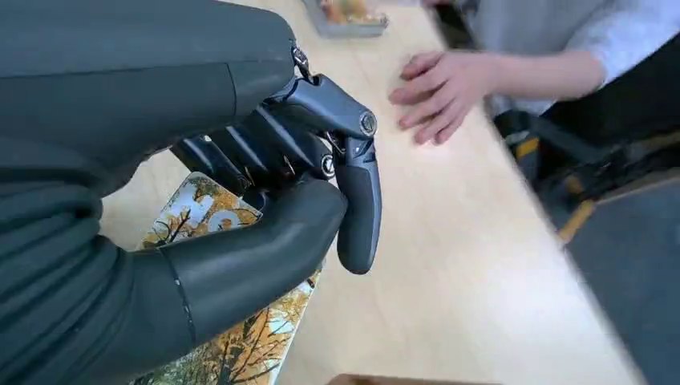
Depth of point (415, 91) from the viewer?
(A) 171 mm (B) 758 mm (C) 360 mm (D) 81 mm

(C) 360 mm

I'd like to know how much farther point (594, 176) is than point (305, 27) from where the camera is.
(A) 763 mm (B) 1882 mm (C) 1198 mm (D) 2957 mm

(C) 1198 mm

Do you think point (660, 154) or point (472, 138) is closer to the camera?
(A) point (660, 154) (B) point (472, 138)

(B) point (472, 138)

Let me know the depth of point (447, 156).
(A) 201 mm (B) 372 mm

(B) 372 mm

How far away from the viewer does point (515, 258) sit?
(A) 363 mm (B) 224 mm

(A) 363 mm

